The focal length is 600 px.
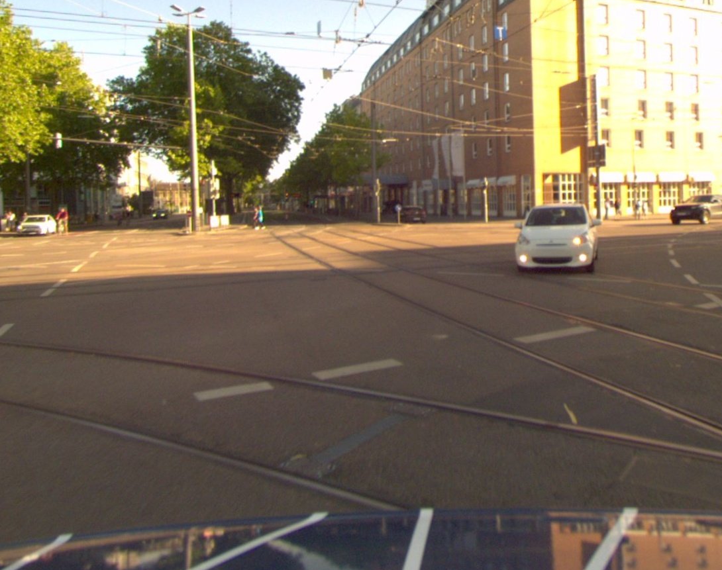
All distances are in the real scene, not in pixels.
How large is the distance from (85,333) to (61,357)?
1312 millimetres

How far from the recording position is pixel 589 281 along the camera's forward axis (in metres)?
11.7

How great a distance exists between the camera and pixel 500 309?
8908mm

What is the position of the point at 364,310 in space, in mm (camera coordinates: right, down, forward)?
(129, 378, 9686)

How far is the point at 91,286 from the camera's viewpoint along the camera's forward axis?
14.3 metres

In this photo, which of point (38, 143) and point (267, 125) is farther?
point (267, 125)

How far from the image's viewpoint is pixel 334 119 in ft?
206

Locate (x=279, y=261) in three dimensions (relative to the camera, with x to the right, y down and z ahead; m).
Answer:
(-2.29, -0.78, 18.44)

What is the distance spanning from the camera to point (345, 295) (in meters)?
11.4

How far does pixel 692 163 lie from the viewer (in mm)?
53945

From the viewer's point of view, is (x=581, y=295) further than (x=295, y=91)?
No

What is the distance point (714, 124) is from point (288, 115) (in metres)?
45.2

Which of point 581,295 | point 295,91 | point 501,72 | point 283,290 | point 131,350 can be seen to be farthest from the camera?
point 295,91

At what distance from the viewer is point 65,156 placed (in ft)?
208

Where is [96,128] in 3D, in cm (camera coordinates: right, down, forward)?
(-2793, -1714, 6696)

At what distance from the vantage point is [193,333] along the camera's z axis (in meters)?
8.59

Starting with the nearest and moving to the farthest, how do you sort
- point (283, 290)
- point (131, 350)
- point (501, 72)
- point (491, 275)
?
point (131, 350) < point (283, 290) < point (491, 275) < point (501, 72)

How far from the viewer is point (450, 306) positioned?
30.9 feet

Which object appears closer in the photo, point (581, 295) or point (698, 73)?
point (581, 295)

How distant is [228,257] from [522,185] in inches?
1465

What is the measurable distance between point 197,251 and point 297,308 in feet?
46.3

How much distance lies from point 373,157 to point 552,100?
1602 cm

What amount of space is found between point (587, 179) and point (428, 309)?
45711 millimetres
